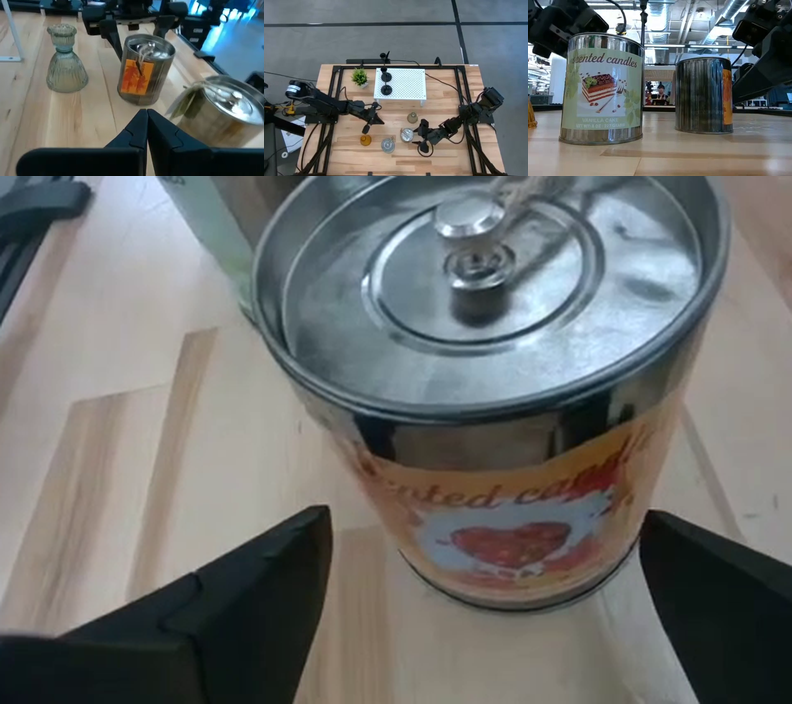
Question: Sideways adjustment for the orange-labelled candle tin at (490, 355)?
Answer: Left by 0.4 cm

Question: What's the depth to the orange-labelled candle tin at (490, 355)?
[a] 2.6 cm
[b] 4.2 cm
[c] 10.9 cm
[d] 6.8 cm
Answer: [d]

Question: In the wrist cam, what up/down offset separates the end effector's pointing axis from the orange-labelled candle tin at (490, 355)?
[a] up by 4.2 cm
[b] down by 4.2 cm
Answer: [a]

